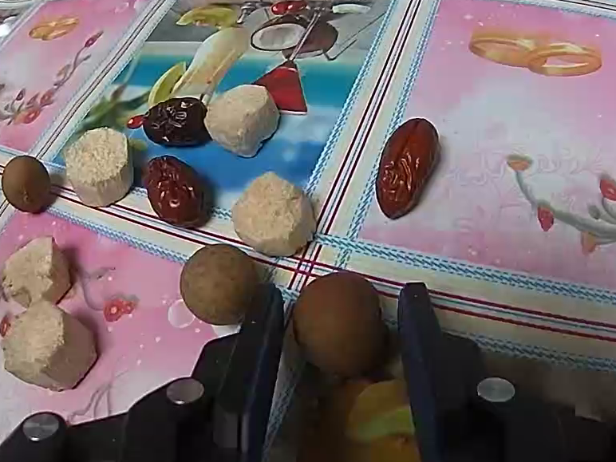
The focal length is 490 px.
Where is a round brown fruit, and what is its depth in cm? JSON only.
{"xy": [338, 323], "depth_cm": 10.9}
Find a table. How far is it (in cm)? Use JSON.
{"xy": [586, 142], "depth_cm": 14.9}
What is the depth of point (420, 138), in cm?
14.6
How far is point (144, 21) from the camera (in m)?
0.246
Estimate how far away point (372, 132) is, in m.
0.168
